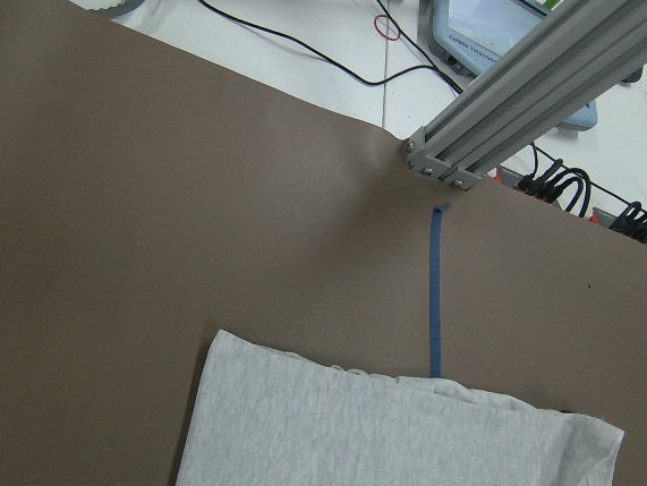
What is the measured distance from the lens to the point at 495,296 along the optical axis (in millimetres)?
452

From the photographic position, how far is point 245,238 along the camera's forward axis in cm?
36.2

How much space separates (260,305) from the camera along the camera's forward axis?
0.348 meters

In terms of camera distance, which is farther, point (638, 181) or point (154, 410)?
point (638, 181)

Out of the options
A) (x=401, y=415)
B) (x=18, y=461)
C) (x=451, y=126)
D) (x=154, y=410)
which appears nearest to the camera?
(x=18, y=461)

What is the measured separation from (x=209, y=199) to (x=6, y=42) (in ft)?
0.533

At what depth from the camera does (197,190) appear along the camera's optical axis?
360 millimetres

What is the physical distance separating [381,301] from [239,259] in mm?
112

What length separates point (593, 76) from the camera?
0.351 meters

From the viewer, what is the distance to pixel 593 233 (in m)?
0.554

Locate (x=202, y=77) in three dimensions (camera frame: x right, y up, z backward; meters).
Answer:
(-0.092, 0.125, -0.398)

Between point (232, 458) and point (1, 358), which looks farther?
point (232, 458)

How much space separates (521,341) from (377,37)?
1.426 ft

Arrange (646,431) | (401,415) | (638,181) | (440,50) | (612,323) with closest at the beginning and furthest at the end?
(401,415)
(646,431)
(612,323)
(440,50)
(638,181)

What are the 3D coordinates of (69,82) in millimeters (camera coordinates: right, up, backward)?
(-168, 106, -347)

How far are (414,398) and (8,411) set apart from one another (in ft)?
0.818

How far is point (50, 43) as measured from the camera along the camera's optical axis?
0.351 meters

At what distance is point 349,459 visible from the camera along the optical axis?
33.4 cm

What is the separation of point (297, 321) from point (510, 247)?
0.765 feet

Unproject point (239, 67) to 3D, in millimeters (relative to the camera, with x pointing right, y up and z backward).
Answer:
(-89, 187, -560)

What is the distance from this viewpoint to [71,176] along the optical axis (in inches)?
12.74

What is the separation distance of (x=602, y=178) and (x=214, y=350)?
28.06 inches

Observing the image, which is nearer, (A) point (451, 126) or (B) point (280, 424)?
(B) point (280, 424)
